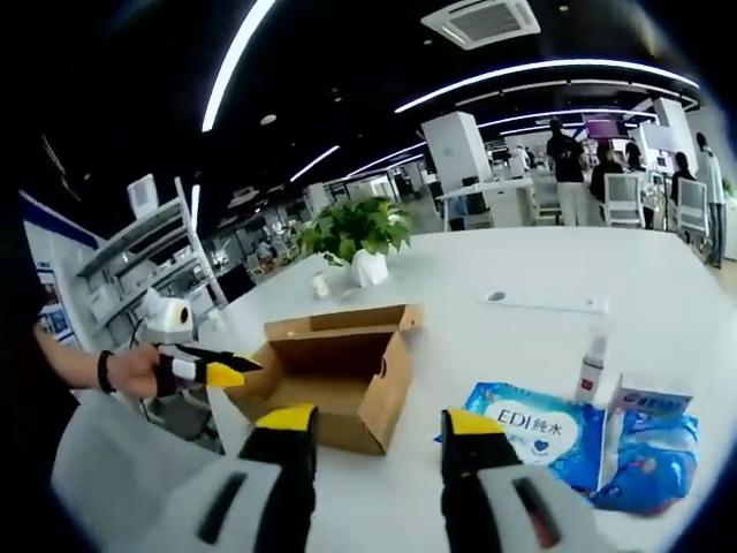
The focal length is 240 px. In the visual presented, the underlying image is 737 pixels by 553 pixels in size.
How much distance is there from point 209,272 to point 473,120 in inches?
231.22

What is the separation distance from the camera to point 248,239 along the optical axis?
5.020 m

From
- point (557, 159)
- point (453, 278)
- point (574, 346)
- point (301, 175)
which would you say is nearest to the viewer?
point (574, 346)

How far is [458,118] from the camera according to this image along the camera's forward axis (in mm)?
3959

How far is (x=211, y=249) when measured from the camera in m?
4.609

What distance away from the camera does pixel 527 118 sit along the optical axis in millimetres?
3865

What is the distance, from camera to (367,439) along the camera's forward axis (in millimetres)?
242

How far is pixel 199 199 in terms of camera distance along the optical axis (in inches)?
143.01

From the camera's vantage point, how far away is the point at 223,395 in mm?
480

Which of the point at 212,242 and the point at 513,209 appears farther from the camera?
the point at 212,242

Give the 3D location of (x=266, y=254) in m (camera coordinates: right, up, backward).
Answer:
(-2.648, 1.009, -5.198)

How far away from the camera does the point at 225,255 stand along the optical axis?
15.753 ft

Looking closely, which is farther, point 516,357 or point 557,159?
point 557,159

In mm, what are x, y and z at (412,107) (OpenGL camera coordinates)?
(623, 3560, -3513)

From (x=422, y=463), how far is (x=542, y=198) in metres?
3.160

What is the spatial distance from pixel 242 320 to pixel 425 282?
822 mm

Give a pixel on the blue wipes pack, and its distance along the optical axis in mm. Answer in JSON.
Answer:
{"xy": [533, 429], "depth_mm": 183}

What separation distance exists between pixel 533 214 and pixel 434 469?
3347 mm
